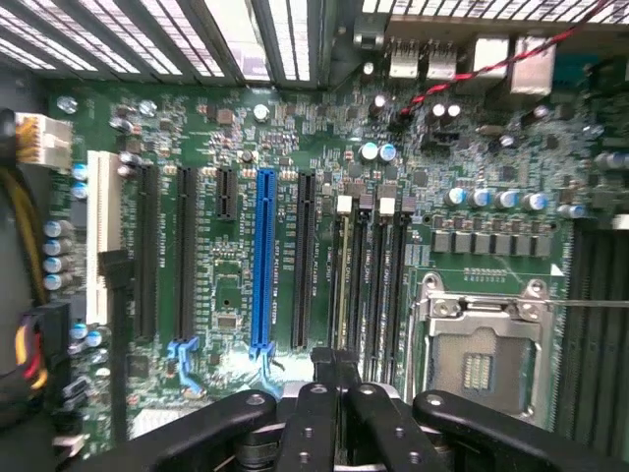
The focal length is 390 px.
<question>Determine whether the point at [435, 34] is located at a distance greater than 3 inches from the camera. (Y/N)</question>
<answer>Y</answer>
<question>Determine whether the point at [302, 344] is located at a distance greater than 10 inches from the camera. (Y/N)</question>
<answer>N</answer>
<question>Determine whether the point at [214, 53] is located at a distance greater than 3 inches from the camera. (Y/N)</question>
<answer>Y</answer>
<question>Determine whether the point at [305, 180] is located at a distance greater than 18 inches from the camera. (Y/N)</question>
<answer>N</answer>
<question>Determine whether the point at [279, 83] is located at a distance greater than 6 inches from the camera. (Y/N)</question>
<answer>Y</answer>
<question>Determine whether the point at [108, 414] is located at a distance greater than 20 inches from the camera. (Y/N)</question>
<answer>N</answer>
